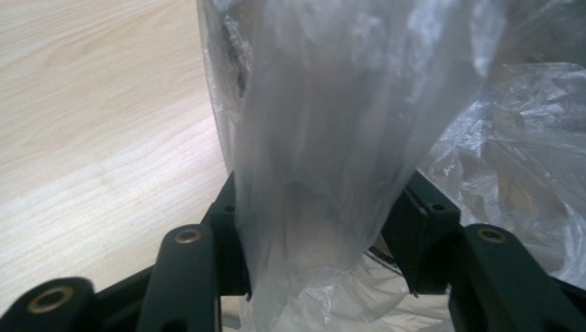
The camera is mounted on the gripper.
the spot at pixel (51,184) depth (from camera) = 28.0 cm.
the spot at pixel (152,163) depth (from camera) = 30.8 cm.
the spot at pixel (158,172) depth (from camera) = 30.9 cm.
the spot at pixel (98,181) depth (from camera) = 29.2 cm.
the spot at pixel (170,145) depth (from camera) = 31.6 cm.
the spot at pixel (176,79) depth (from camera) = 33.0 cm.
